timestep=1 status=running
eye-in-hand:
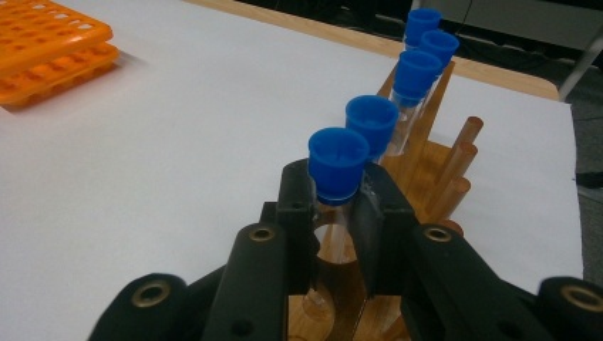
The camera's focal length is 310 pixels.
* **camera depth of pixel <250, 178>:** 24 cm.
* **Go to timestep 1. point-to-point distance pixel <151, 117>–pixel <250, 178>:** 13 cm.
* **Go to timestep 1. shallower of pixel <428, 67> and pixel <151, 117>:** Pixel <428, 67>.
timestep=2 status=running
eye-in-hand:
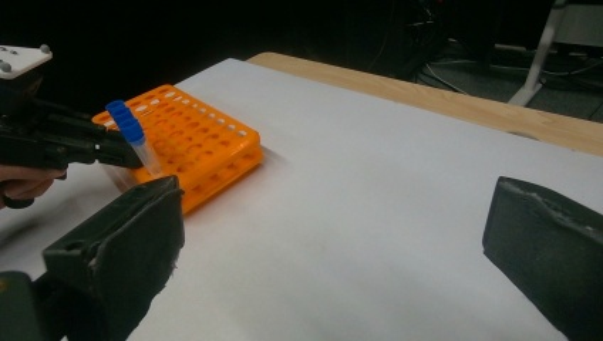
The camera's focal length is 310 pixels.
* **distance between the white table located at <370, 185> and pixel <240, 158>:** 14 cm.
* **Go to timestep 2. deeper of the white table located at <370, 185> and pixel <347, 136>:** Pixel <347, 136>.
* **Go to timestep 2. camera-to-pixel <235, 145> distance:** 33 cm.
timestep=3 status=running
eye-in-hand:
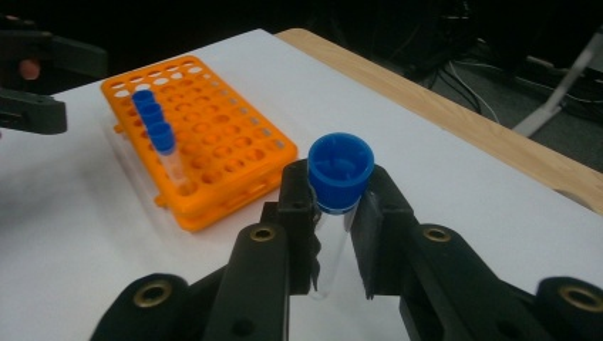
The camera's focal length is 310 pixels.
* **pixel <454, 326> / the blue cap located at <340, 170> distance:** 5 cm.
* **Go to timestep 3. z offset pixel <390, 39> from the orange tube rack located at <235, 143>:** 116 cm.
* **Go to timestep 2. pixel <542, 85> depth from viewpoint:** 149 cm.
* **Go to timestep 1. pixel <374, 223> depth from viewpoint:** 8 cm.
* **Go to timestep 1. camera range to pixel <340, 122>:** 29 cm.
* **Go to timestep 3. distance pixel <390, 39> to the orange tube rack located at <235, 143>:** 140 cm.
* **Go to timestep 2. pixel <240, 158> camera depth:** 34 cm.
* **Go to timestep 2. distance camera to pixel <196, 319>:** 24 cm.
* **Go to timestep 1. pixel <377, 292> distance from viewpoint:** 8 cm.
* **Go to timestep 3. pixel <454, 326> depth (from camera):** 5 cm.
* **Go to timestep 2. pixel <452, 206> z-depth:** 28 cm.
